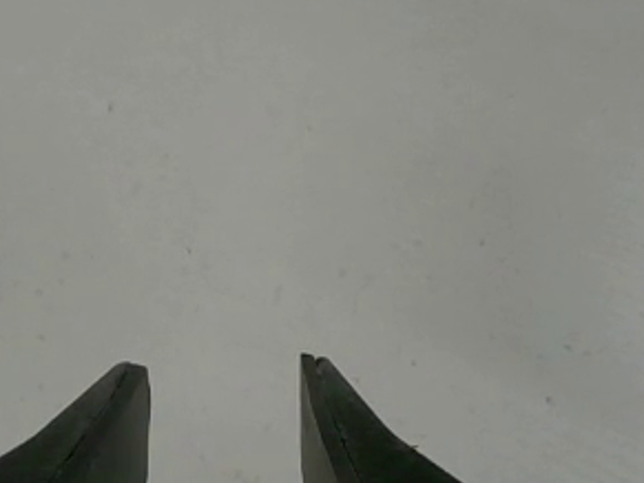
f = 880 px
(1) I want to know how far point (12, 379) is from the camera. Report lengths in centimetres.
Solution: 36.1
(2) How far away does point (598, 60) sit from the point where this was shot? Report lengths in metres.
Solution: 0.299
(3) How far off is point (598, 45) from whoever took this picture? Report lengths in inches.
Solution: 11.8
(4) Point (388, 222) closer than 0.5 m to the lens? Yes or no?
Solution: yes
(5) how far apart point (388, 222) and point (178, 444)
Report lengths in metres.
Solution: 0.113
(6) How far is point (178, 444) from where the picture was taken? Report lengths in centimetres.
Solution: 32.3
